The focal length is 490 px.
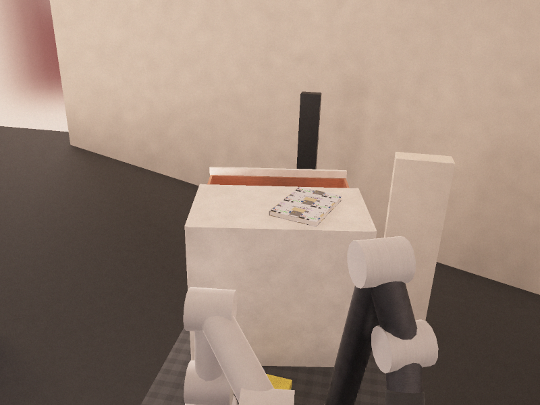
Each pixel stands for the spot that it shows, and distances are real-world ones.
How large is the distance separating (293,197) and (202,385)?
56.0cm

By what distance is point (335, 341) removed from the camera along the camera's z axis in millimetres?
1404

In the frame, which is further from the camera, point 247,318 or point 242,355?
point 247,318

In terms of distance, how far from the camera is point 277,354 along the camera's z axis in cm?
142.3

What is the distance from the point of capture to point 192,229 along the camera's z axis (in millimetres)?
1260

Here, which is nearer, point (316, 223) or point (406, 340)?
point (406, 340)

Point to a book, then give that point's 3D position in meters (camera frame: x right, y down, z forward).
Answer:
[306,206], at (0.100, 0.010, 1.360)

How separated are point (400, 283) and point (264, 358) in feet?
2.488

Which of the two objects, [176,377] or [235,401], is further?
[176,377]

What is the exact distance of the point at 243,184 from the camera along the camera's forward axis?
170.7 cm

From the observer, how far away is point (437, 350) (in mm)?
800

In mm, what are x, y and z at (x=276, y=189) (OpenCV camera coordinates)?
(20, -40, 1504)

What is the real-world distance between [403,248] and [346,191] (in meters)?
0.741

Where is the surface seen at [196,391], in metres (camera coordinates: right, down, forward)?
(-0.176, 0.453, 1.178)

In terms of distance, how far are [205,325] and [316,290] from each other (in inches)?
13.60

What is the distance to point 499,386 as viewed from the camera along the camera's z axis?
2496mm

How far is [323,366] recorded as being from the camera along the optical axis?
144.0 cm

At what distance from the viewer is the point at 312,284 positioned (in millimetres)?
1326
